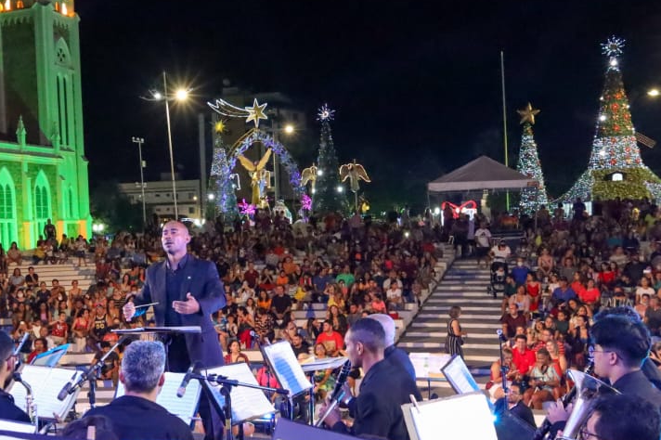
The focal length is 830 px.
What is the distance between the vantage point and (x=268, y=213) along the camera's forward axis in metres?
31.6

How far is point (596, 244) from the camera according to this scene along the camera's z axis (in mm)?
19466

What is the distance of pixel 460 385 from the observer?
599 centimetres

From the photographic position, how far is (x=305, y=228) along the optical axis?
24.8m

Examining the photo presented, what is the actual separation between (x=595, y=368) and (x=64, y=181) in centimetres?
3825

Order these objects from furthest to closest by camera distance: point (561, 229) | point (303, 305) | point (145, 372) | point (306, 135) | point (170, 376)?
point (306, 135)
point (561, 229)
point (303, 305)
point (170, 376)
point (145, 372)

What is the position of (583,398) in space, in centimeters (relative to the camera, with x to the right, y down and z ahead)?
(114, 81, 388)

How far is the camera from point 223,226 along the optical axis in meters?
30.0

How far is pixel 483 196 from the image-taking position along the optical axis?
3670cm

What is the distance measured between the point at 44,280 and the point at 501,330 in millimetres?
16130

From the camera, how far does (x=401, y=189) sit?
66.3 m

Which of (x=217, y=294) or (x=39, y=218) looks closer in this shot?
(x=217, y=294)

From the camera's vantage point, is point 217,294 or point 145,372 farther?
point 217,294

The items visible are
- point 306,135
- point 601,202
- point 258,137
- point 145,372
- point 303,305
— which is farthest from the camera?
point 306,135

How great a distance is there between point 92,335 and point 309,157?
61.0 metres

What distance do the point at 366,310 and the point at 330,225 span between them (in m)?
11.4

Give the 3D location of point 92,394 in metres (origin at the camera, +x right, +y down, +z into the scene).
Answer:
(-2.29, 1.67, 7.74)

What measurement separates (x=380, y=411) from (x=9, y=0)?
130 feet

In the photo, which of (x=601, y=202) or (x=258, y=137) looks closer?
(x=601, y=202)

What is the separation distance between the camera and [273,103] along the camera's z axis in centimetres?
7421

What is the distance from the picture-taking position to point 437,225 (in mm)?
26836

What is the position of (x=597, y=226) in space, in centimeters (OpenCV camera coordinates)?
(647, 21, 2136)

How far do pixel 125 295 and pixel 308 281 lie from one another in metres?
3.67
